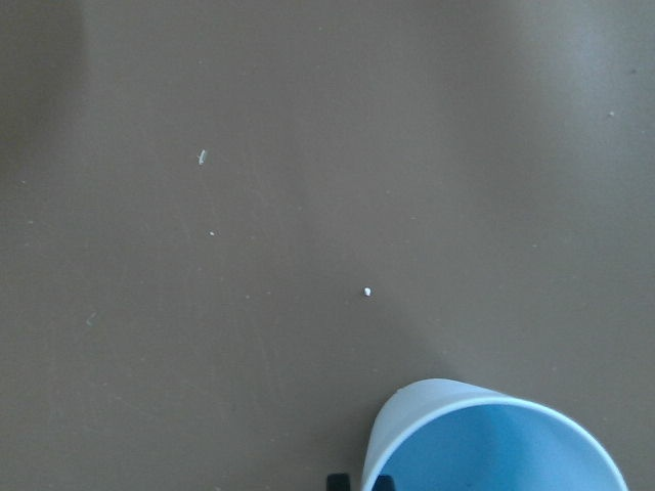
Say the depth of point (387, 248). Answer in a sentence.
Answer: The camera is 21.9 centimetres from point (387, 248).
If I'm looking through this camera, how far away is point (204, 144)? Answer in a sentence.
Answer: The camera is 22.7 centimetres from point (204, 144).
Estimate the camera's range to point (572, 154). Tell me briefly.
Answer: Depth: 22.0 centimetres.
